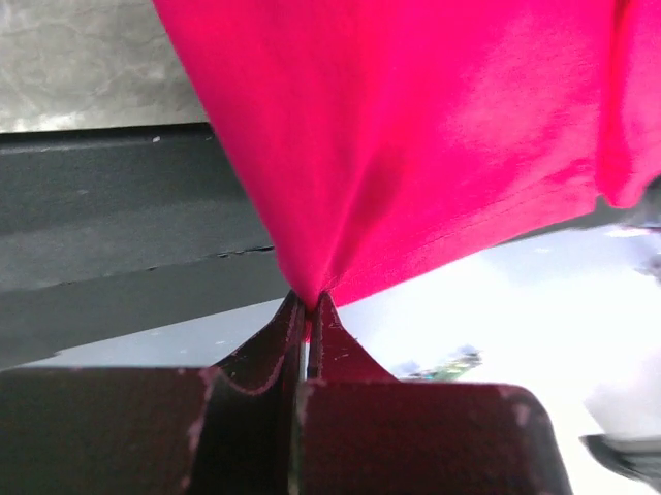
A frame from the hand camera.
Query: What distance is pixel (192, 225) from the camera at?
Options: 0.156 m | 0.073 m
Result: 0.156 m
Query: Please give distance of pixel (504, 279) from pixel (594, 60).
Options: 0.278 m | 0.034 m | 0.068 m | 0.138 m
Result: 0.278 m
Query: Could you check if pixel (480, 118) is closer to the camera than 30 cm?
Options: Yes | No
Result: Yes
